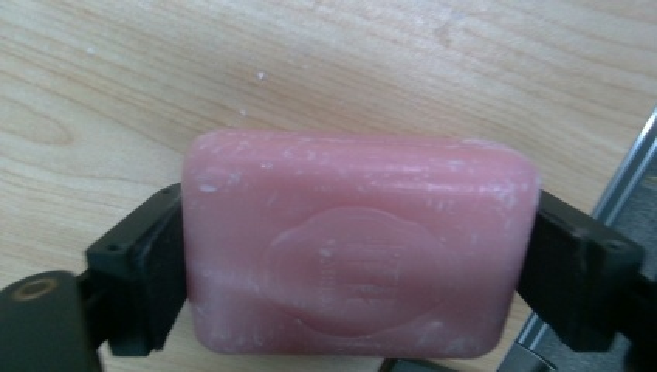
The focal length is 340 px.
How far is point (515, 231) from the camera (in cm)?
6.9
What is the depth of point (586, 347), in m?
0.068
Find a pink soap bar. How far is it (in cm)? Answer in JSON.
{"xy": [357, 233], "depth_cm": 6.7}
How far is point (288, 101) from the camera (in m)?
0.085
